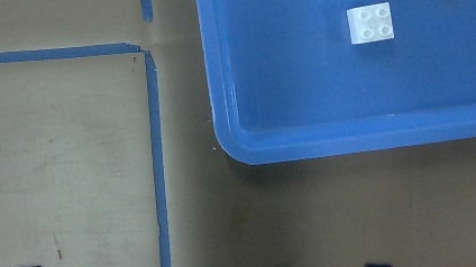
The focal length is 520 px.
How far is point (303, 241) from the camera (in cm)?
49.6
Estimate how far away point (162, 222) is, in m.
0.501
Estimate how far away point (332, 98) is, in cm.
48.6
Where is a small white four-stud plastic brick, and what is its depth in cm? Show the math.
Position in the image: (371, 20)
Edges: (350, 27), (390, 20)
Apparent size = √((390 − 350)² + (27 − 20)²) = 41 px
Actual size ≈ 3.6 cm
Distance from the camera = focal length × actual size / apparent size = 520 × 3.6 / 41 = 45.7 cm
